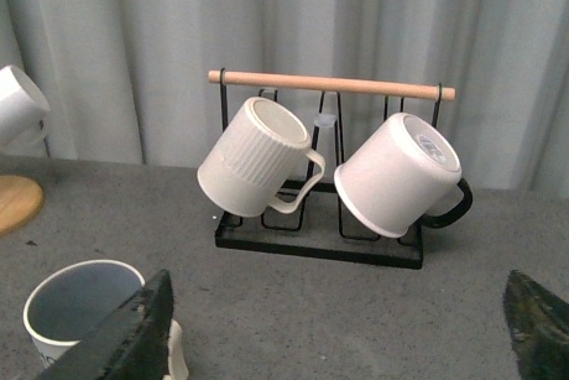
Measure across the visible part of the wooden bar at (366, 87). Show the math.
Real span ≈ 24.9 cm
Opposite edges: (208, 75), (454, 94)
Span in pixels = √((454 − 208)² + (94 − 75)²) = 247 px
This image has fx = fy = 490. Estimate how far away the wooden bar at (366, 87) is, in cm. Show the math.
Depth = focal length × real span / span in pixels = 490 × 24.9 / 247 = 49.4 cm
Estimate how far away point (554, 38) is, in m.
0.559
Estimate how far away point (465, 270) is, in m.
0.523
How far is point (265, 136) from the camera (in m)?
0.448
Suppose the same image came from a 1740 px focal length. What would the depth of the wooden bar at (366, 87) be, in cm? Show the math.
Depth = focal length × real span / span in pixels = 1740 × 24.9 / 247 = 175.4 cm
